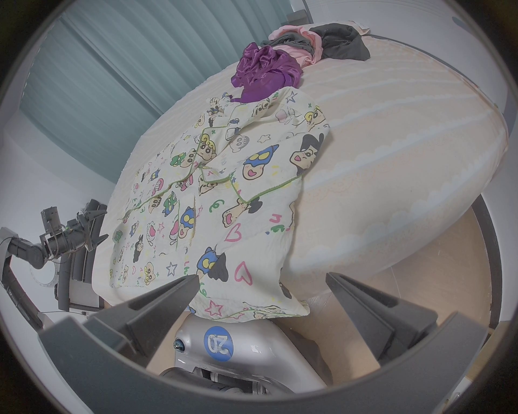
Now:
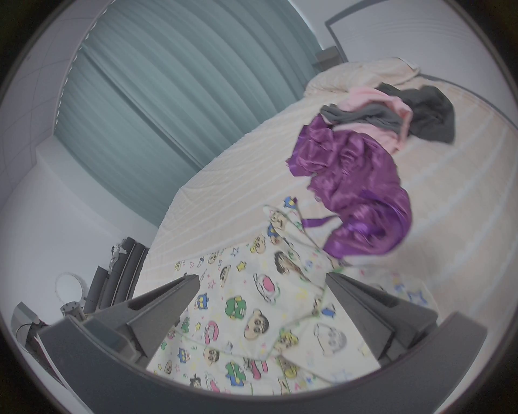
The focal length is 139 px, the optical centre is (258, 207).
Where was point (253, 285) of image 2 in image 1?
[193, 141]
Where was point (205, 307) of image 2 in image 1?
[156, 176]
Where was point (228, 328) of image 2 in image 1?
[171, 174]
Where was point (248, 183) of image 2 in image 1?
[202, 102]
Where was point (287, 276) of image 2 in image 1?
[215, 125]
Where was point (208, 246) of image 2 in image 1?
[164, 145]
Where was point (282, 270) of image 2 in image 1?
[213, 122]
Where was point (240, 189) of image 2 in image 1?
[195, 107]
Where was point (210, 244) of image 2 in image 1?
[166, 143]
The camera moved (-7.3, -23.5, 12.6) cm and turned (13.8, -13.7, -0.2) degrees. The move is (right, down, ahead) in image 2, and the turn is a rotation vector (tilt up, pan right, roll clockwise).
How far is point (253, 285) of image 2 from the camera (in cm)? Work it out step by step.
Match in image 1: (193, 141)
Lens distortion: too large to triangulate
Estimated depth ≈ 25.0 cm
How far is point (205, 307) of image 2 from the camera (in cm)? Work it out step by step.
Match in image 1: (156, 176)
Lens distortion: too large to triangulate
Estimated depth ≈ 27.6 cm
